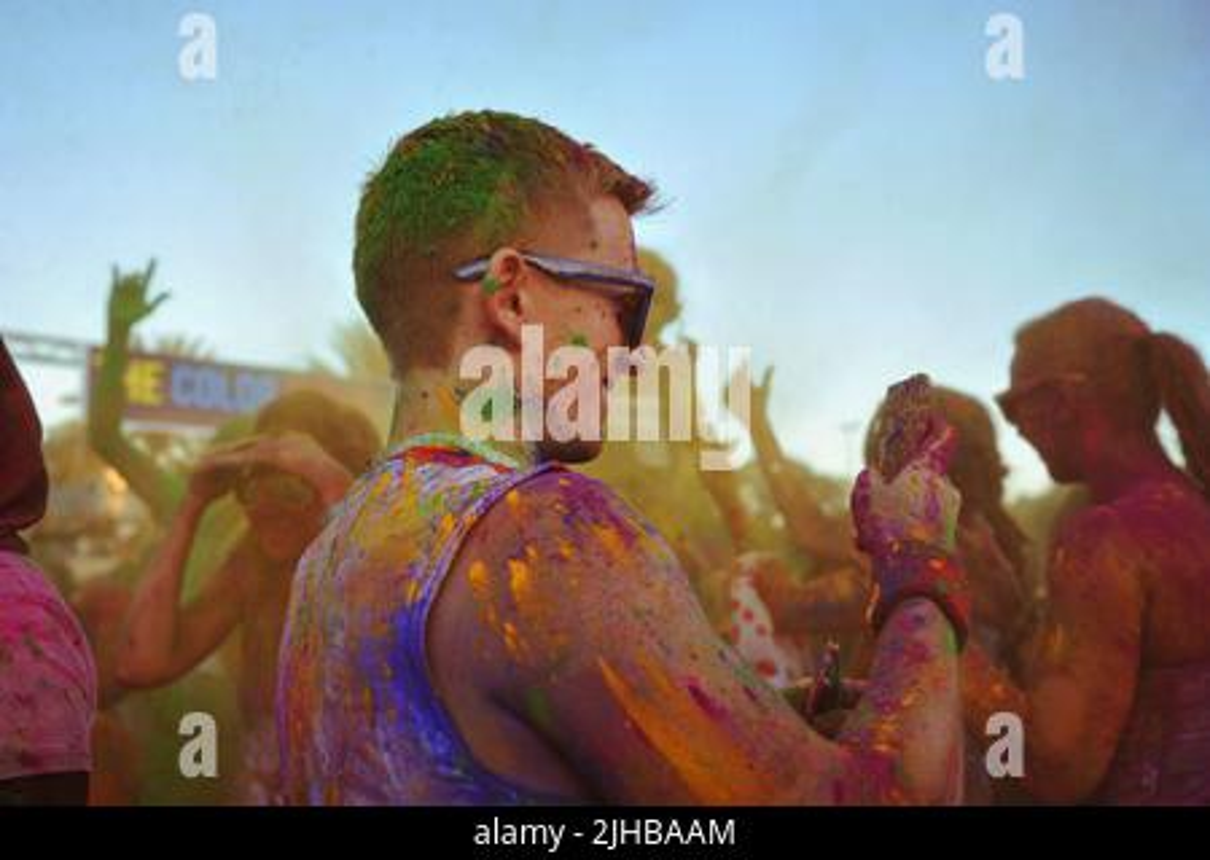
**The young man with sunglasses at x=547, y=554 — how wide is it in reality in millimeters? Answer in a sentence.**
I'd estimate 442 mm.

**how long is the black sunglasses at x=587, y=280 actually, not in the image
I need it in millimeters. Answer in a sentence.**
My estimate is 136 mm.

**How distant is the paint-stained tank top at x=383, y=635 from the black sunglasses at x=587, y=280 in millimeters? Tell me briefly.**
Close to 299 mm.

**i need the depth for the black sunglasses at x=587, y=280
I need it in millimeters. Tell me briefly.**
Estimated at 1296 mm.

